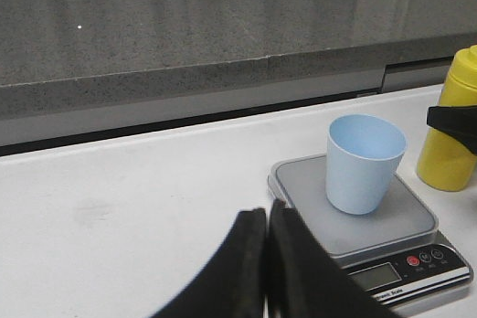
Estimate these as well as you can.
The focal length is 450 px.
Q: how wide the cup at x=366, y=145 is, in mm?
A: Approximately 66 millimeters.
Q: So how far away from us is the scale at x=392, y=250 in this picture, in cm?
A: Approximately 44.1 centimeters.
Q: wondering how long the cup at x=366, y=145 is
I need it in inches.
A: Approximately 3.9 inches.
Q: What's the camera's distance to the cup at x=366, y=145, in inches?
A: Approximately 18.1 inches.
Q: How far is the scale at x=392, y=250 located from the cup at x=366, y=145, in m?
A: Approximately 0.106 meters.
